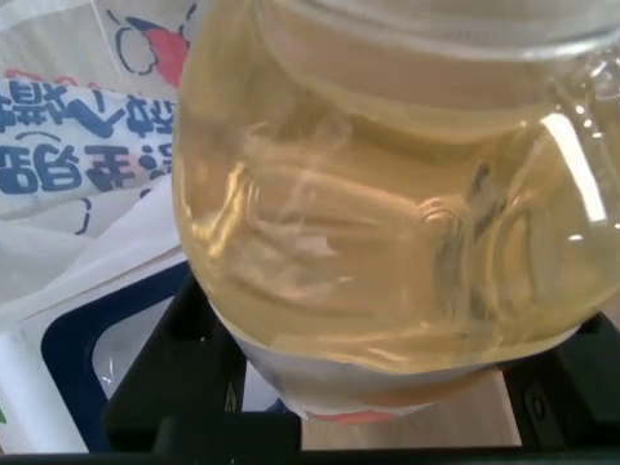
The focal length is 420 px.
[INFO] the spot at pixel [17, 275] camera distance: 14 cm
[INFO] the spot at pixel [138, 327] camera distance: 17 cm
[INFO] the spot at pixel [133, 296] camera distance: 17 cm
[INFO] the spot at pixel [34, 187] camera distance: 19 cm
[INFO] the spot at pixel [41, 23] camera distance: 21 cm
